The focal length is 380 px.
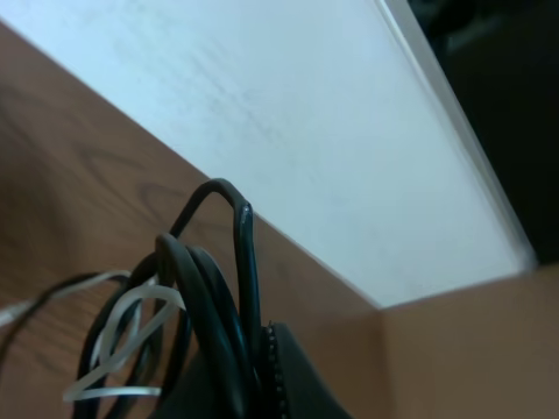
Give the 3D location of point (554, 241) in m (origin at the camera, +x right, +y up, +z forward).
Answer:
(0.628, -0.074, 0.906)

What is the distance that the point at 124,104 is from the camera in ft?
1.709

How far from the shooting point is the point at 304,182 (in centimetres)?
65.5

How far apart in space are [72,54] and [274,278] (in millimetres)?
477

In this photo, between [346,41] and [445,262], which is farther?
[445,262]

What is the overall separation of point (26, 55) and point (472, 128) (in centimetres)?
68.0

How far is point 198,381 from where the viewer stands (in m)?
0.064

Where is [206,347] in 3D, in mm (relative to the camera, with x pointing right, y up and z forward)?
(-14, -27, 73)

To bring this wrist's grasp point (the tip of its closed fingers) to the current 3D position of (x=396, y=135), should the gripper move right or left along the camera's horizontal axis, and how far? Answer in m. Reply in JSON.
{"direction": "right", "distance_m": 0.181}

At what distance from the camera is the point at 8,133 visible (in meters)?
0.382

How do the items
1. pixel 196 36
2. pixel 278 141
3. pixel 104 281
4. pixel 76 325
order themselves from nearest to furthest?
1. pixel 76 325
2. pixel 104 281
3. pixel 196 36
4. pixel 278 141

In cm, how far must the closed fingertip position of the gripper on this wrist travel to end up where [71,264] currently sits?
36.6

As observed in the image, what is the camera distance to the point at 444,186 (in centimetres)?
66.8

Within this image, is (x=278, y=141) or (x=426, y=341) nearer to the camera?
(x=278, y=141)

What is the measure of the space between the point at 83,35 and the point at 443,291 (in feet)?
3.104

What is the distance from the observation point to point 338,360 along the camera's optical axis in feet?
2.591

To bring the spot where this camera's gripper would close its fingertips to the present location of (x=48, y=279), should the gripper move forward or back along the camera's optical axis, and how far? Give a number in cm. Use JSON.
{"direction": "forward", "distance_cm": 26.9}

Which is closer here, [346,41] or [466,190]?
[346,41]

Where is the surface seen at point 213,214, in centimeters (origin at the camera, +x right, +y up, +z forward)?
(-11.0, -0.9, 62.1)

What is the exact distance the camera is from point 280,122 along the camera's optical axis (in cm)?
55.3

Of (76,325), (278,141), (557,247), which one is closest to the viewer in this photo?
(76,325)

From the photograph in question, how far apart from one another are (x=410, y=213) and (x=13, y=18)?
67.9 cm

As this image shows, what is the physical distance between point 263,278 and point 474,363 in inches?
21.92

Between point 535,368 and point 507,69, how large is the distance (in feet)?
1.997

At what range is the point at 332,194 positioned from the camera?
0.682 metres

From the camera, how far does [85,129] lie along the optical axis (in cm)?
46.7

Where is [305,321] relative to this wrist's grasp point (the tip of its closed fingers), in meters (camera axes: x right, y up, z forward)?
(0.057, -0.183, 0.642)
